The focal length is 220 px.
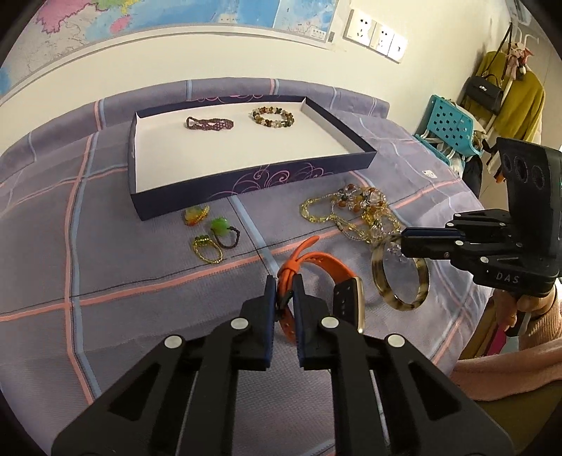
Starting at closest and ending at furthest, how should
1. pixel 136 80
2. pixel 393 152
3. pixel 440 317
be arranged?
pixel 440 317
pixel 136 80
pixel 393 152

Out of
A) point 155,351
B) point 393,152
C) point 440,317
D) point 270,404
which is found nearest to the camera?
point 155,351

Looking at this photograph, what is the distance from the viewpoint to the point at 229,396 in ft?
0.15

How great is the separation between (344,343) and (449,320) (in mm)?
182

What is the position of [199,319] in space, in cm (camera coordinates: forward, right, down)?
(12.4, -5.4, 6.0)

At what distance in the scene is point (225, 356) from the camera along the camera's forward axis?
0.198 ft

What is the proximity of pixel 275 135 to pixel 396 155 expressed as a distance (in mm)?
236

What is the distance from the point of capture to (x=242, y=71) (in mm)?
332

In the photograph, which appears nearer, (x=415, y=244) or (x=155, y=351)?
(x=155, y=351)

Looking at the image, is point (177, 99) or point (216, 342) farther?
point (177, 99)

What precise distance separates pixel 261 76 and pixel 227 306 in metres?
0.42

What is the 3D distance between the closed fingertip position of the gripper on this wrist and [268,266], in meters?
0.03

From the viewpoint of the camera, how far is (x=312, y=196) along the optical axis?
22.2 cm

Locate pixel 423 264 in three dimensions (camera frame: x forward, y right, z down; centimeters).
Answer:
(17.3, 13.5, 3.6)

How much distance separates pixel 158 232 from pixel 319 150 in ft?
0.75

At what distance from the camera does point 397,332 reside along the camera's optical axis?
144 mm

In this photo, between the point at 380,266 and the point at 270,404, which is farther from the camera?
the point at 380,266

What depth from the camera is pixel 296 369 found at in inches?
4.60

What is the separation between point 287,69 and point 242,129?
0.23m

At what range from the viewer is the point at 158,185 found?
7.26 inches

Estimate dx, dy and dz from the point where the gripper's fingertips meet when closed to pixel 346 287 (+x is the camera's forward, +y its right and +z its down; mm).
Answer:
(8, 44, 7)

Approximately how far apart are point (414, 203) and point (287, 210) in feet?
0.63

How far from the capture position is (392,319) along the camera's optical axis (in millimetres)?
151

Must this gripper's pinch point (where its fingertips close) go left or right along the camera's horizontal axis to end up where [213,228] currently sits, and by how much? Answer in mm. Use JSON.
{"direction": "left", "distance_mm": 53}

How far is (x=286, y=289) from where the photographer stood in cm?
11.3

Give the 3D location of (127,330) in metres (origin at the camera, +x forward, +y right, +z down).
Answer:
(0.103, -0.102, 0.069)

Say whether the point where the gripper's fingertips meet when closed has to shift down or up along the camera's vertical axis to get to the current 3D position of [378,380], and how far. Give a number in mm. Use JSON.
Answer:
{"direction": "down", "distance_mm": 23}
